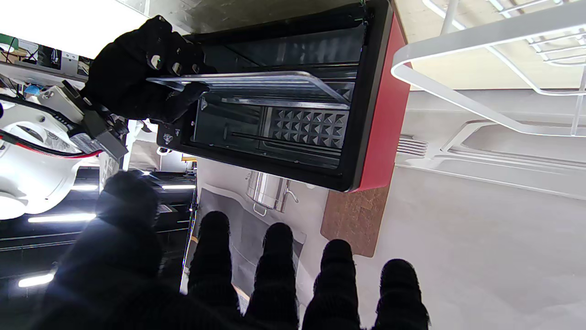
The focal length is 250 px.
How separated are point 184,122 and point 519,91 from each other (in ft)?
1.83

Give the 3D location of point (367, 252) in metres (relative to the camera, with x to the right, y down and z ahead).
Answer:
(0.200, 0.189, 0.574)

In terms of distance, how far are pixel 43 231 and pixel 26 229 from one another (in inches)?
6.40

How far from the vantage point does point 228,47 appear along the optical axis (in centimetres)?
36.4

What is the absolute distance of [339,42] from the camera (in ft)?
0.86

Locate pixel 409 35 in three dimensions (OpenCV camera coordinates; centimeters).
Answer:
(15.5, -16.1, 29.9)

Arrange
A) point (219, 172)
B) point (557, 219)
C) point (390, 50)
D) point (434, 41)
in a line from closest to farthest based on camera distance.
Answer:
1. point (434, 41)
2. point (390, 50)
3. point (557, 219)
4. point (219, 172)

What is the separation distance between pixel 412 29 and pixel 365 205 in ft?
1.27

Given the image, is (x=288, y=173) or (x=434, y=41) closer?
(x=434, y=41)

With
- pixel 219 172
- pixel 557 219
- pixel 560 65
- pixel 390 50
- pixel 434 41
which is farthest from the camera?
pixel 219 172

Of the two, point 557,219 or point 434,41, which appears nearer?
point 434,41

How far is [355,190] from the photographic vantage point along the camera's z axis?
0.24 meters

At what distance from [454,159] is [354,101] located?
0.37 meters

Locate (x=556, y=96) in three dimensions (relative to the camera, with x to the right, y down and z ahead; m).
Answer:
(0.445, -0.119, 0.393)

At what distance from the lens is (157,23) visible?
11.08 inches

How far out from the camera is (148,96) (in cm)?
30.1

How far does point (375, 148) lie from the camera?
0.856 ft

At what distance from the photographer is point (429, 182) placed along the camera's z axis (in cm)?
50.3

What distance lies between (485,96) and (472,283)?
0.34 metres

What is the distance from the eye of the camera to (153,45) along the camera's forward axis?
28.1 centimetres

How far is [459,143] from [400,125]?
0.22 meters

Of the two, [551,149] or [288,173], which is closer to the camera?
[288,173]

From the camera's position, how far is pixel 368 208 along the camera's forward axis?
22.70 inches
